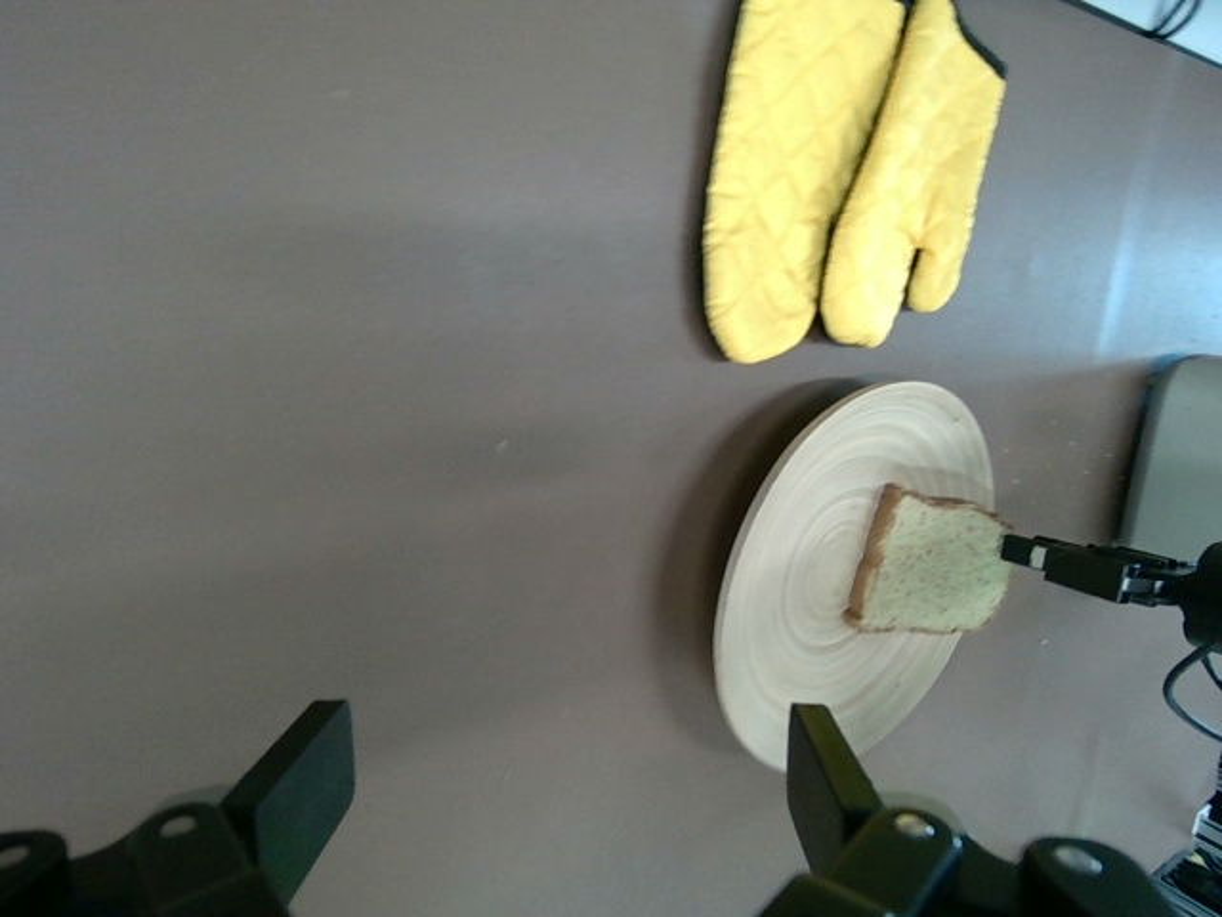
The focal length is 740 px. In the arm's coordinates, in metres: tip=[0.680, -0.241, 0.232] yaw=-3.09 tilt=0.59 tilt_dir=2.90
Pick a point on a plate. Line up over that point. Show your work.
Plate: pixel (787, 648)
Spot straight below the gripper: (333, 501)
Error right in the image ≈ 0.299 m
Error up in the image ≈ -0.165 m
Image right, in the arm's axes = (cos(yaw), sin(yaw)) = (cos(-3.09), sin(-3.09)) = (-0.999, -0.052)
Image up, in the arm's axes = (-sin(yaw), cos(yaw)) = (0.052, -0.999)
Move = error right * image right + error up * image up = 0.299 * (-0.999, -0.052) + (-0.165) * (0.052, -0.999) = (-0.307, 0.149) m
New position = tip + move = (0.680, -0.241) + (-0.307, 0.149) = (0.373, -0.092) m
Distance to move = sqrt((-0.307)^2 + 0.149^2) = 0.341 m
Lined up already (within 0.02 m)? 0.341 >= 0.02, so no
